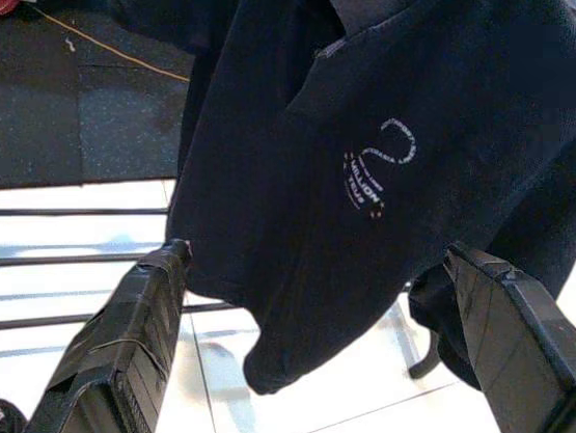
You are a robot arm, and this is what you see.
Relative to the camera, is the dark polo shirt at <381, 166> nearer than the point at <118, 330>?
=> No.
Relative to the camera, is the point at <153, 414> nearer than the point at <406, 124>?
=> Yes.
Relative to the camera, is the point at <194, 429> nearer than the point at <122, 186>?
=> Yes.
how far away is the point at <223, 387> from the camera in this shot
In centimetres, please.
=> 75.6
